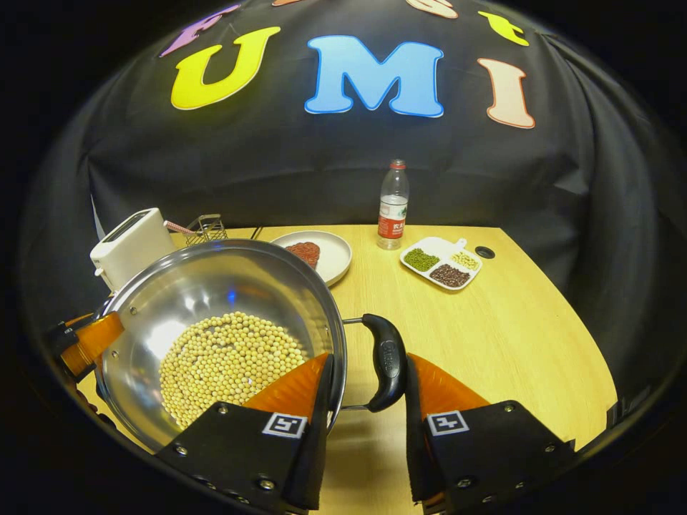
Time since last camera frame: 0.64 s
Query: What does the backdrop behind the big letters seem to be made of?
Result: Black fabric
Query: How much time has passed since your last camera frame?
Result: It has been 0.64 s since the last camera frame.
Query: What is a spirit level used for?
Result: A spirit level is used to check whether a surface is perfectly horizontal or vertical.
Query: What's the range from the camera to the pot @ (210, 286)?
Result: 22.4 cm
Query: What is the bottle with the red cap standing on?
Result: The bottle with the red cap is standing on the table.
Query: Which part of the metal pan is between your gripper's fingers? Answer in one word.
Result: Handle
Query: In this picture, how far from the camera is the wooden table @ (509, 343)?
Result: 28.3 cm
